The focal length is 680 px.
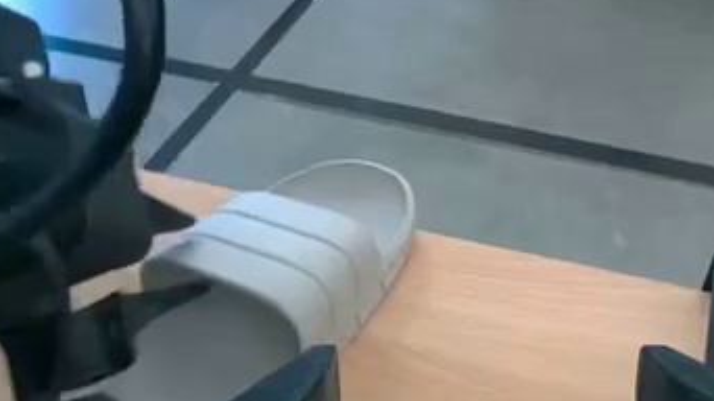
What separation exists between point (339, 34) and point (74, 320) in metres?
2.233

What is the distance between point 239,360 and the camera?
340 millimetres

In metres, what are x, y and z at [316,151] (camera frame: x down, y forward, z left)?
(-0.139, 2.020, 0.111)

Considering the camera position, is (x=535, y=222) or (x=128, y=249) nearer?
(x=128, y=249)

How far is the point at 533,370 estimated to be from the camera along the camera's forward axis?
13.18 inches

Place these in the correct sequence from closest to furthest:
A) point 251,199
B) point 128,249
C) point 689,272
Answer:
point 128,249
point 251,199
point 689,272

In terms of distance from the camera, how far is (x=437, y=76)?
2187 mm

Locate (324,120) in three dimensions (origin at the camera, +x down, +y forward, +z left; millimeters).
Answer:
(-239, 2112, 90)

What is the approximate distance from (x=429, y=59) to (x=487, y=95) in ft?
0.869

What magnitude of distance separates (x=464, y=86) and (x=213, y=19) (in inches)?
38.84

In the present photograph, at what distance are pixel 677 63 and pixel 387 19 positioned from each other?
0.982 metres

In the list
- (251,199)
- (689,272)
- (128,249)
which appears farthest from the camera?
(689,272)

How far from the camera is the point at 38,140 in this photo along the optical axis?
0.222 meters

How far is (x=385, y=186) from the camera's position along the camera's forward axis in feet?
1.314

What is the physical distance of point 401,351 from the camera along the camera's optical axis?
1.163 ft

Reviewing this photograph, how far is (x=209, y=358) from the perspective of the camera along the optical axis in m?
0.344

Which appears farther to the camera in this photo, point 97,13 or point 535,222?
point 97,13

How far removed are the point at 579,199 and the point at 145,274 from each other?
157.2cm

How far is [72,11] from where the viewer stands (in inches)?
109.12

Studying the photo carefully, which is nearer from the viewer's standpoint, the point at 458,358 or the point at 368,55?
the point at 458,358

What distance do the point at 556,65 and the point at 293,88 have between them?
32.95 inches

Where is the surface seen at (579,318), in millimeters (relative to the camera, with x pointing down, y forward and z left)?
(63, 351, -120)

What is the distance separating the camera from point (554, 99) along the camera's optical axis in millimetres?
2037
